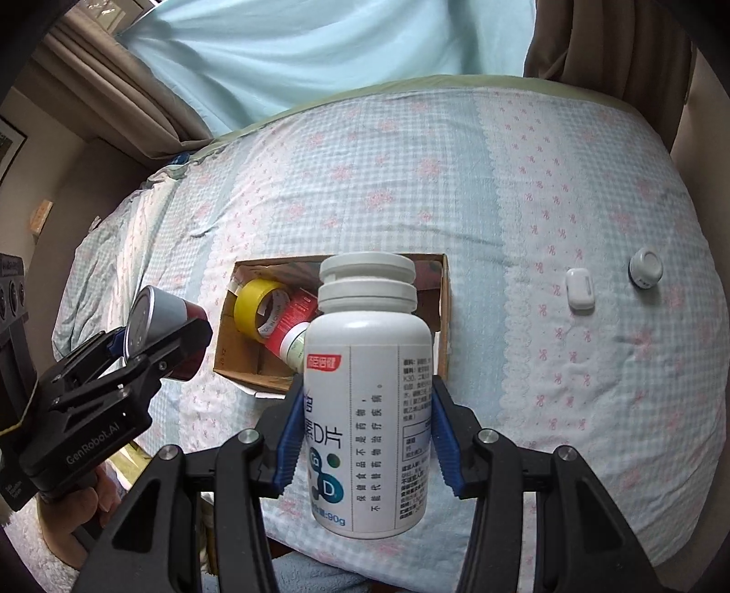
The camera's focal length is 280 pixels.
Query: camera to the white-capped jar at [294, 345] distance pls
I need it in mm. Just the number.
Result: 359
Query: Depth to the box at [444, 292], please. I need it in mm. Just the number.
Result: 279
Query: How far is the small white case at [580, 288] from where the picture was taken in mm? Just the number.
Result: 293
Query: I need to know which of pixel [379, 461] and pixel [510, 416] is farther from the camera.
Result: pixel [510, 416]
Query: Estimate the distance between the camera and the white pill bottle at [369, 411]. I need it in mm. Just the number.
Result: 81
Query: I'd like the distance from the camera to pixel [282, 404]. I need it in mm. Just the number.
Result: 93
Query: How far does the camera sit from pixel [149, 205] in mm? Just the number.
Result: 696
